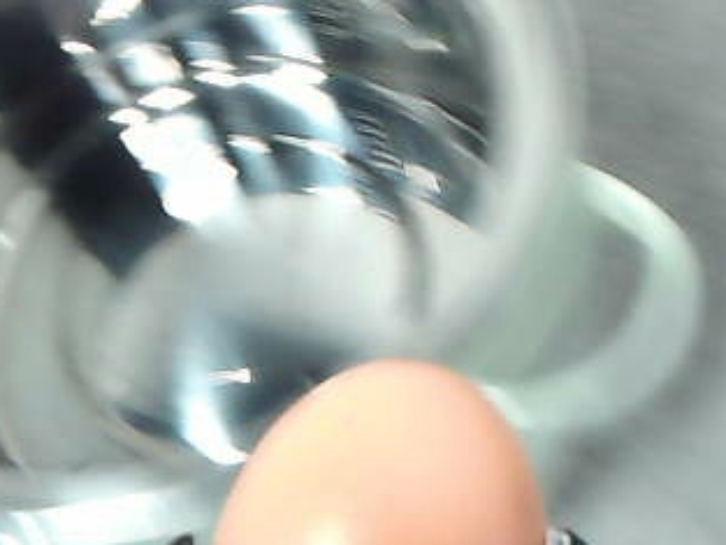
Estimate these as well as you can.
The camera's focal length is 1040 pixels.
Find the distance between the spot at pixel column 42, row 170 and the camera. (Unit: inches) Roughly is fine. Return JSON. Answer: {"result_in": 15}
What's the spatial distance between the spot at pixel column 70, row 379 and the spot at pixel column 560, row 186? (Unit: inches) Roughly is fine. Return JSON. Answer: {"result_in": 8}
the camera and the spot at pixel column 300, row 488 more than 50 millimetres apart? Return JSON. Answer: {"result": true}
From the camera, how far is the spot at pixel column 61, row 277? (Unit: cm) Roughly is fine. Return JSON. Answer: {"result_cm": 38}
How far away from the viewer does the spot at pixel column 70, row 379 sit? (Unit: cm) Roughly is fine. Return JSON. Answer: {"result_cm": 36}
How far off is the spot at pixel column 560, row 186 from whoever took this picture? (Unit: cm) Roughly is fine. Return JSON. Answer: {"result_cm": 25}
